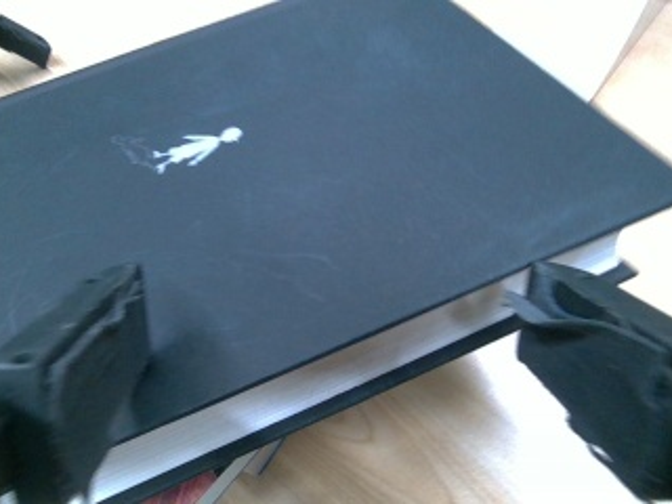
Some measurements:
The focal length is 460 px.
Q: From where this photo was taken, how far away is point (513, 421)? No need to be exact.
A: Point (513, 421) sits about 7 inches away.
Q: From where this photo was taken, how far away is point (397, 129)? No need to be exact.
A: Point (397, 129) sits about 6 inches away.
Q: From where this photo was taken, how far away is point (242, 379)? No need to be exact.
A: Point (242, 379) sits about 4 inches away.
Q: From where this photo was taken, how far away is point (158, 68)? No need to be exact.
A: Point (158, 68) sits about 7 inches away.
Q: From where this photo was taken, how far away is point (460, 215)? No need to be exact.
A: Point (460, 215) sits about 5 inches away.
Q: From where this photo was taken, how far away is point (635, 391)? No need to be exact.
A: Point (635, 391) sits about 3 inches away.
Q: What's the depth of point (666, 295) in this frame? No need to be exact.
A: I'd estimate 8 inches.
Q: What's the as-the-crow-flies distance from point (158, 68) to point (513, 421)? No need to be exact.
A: Straight line: 8 inches.
